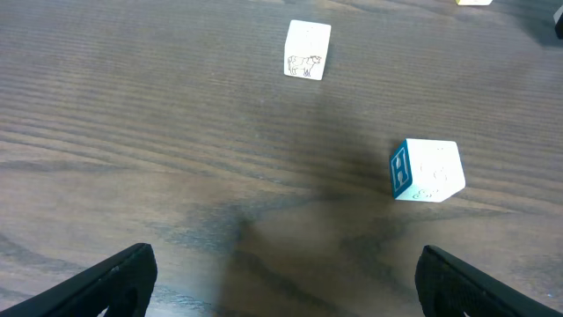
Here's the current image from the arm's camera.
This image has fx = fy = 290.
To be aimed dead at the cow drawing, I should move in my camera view up.
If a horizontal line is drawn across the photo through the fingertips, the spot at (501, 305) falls below it.
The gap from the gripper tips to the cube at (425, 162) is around 11.3 centimetres.
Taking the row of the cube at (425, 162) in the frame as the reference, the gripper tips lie below it.
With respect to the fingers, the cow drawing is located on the right.
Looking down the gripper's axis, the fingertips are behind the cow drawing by 15.3 centimetres.
